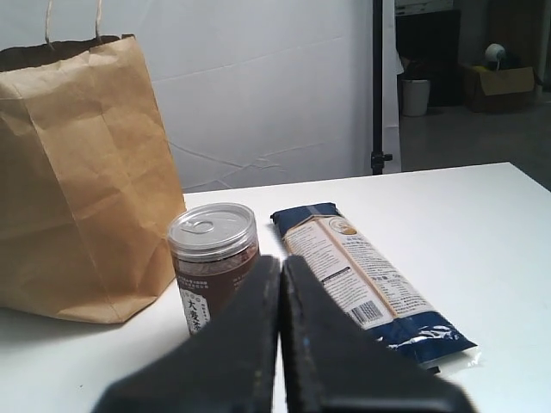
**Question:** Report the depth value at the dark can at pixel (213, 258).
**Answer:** 341 millimetres

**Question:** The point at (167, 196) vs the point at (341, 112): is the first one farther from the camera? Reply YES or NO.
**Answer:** NO

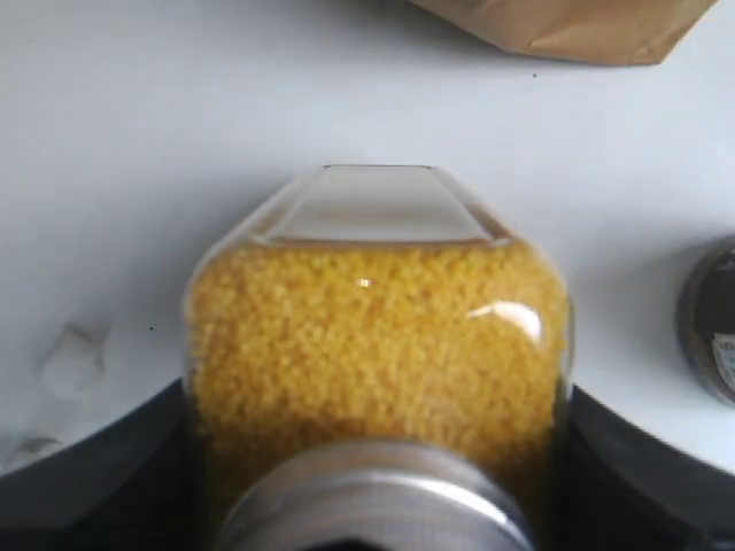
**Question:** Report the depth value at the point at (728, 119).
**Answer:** 239 millimetres

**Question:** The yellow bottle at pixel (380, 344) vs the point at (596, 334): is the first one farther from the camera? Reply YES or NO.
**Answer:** NO

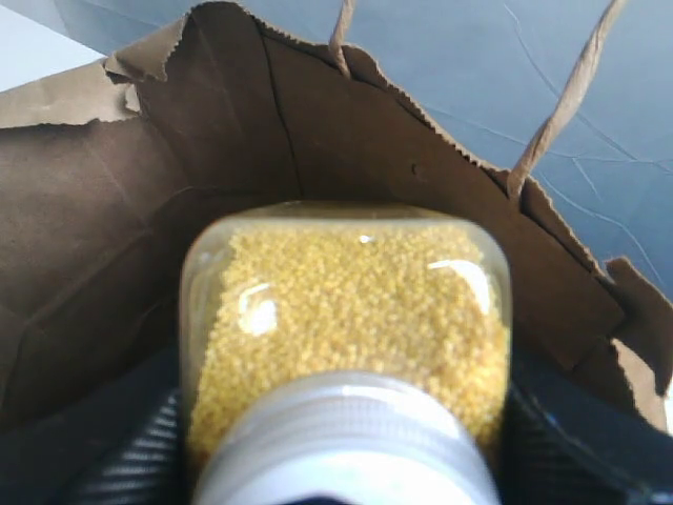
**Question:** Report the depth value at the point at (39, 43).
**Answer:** 593 millimetres

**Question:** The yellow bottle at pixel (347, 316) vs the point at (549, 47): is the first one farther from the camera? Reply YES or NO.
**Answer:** NO

